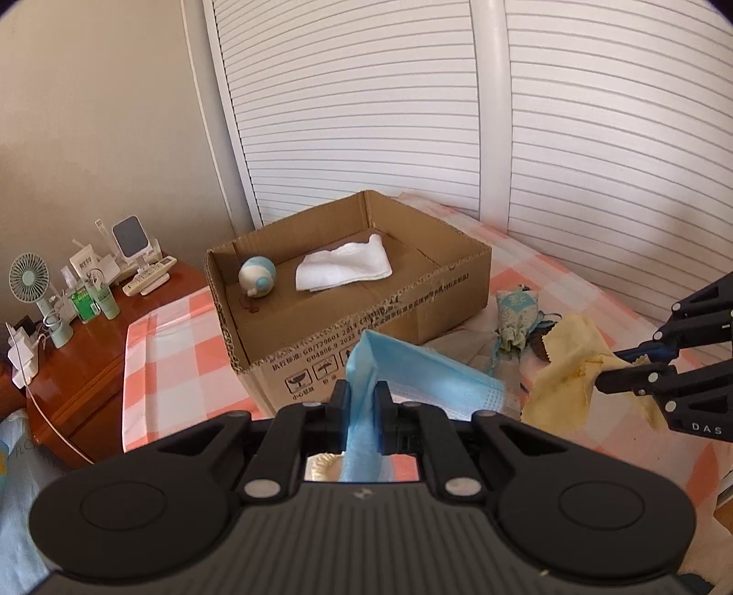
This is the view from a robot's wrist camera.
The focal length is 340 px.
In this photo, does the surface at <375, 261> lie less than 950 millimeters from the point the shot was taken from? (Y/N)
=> Y
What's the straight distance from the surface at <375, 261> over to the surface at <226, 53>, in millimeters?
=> About 773 millimeters
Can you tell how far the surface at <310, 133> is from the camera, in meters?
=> About 0.687 meters
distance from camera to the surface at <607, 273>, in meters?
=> About 0.427 meters
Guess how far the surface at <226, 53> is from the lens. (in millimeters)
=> About 670 millimeters
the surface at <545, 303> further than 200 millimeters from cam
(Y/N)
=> Y
